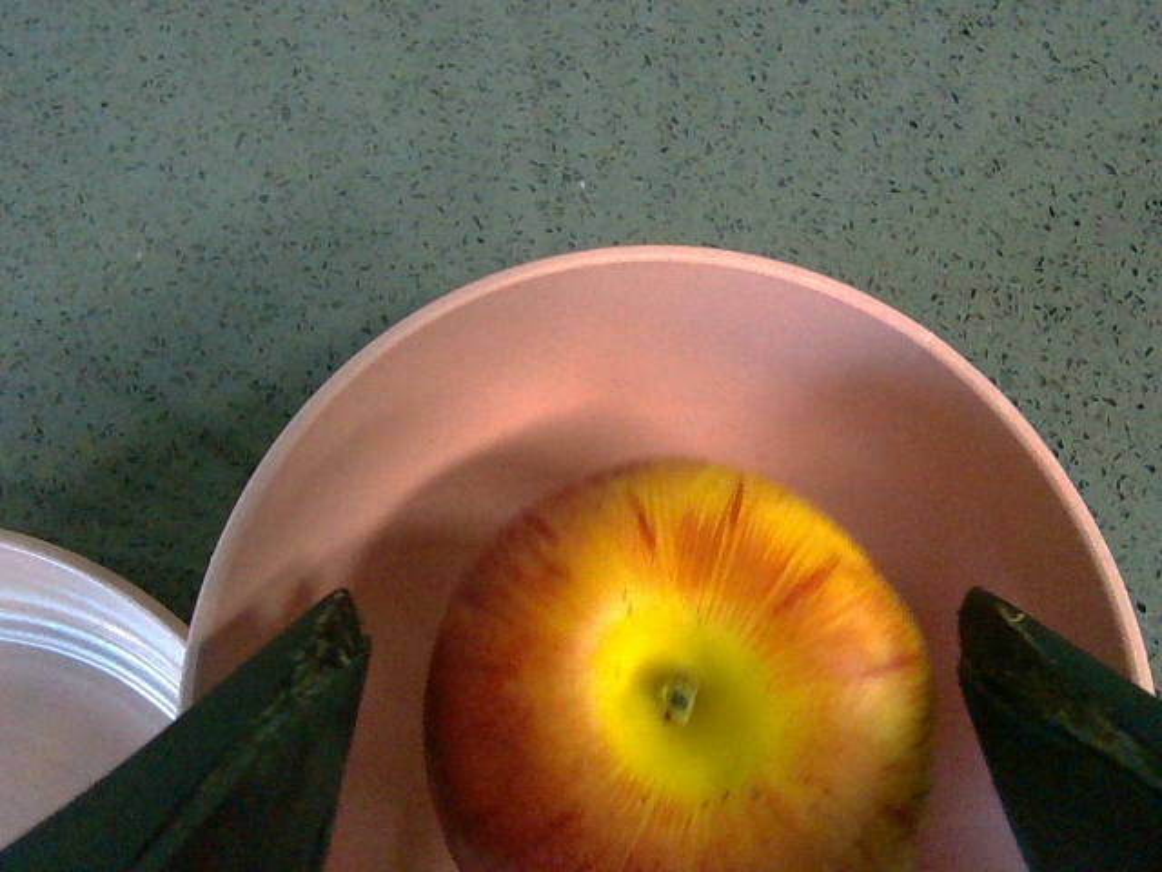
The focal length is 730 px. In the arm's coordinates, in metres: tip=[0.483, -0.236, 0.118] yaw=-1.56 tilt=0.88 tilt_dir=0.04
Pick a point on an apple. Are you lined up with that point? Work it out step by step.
Apple: at (683, 687)
Going straight down, the gripper lands at: (643, 599)
Gap right in the picture ≈ 0.003 m
Gap up in the picture ≈ -0.012 m
Picture right, in the arm's axes = (cos(yaw), sin(yaw)) = (cos(-1.56), sin(-1.56)) = (0.011, -1.000)
Picture up, in the arm's axes = (-sin(yaw), cos(yaw)) = (1.000, 0.011)
Move = gap right × picture right + gap up × picture up = 0.003 × (0.011, -1.000) + (-0.012) × (1.000, 0.011) = (-0.012, -0.003) m
New position = tip + move = (0.483, -0.236) + (-0.012, -0.003) = (0.471, -0.239) m
Length of the move = √((-0.012)² + (-0.003)²) = 0.012 m
Lined up (within 0.02 m)? 0.012 < 0.02, so yes
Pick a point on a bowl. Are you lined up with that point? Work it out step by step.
Bowl: at (600, 364)
Going straight down, the gripper lands at: (643, 599)
Gap right in the picture ≈ -0.007 m
Gap up in the picture ≈ 0.044 m
Picture right, in the arm's axes = (cos(yaw), sin(yaw)) = (cos(-1.56), sin(-1.56)) = (0.011, -1.000)
Picture up, in the arm's axes = (-sin(yaw), cos(yaw)) = (1.000, 0.011)
Move = gap right × picture right + gap up × picture up = -0.007 × (0.011, -1.000) + 0.044 × (1.000, 0.011) = (0.044, 0.007) m
New position = tip + move = (0.483, -0.236) + (0.044, 0.007) = (0.527, -0.229) m
Length of the move = √(0.044² + 0.007²) = 0.045 m
Lined up (within 0.02 m)? 0.045 ≥ 0.02, so no
